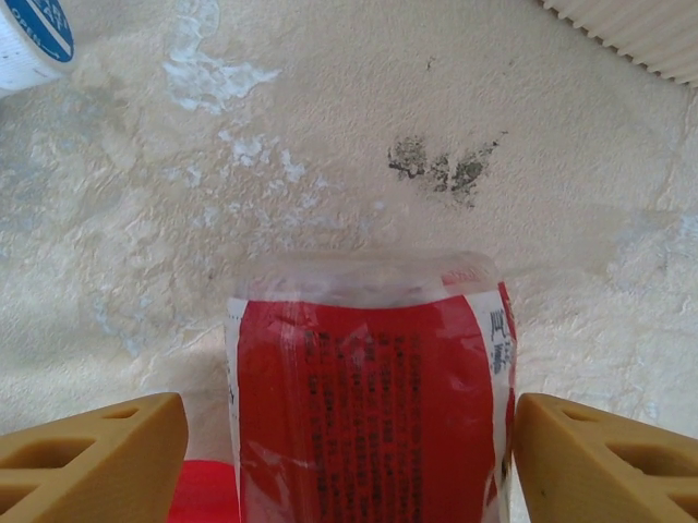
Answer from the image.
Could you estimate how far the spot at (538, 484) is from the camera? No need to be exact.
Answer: Around 0.08 meters.
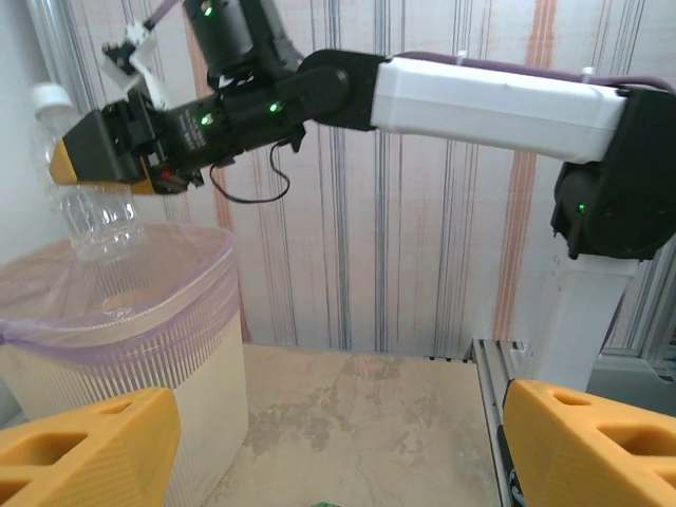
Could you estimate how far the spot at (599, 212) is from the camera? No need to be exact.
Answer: Around 0.31 meters.
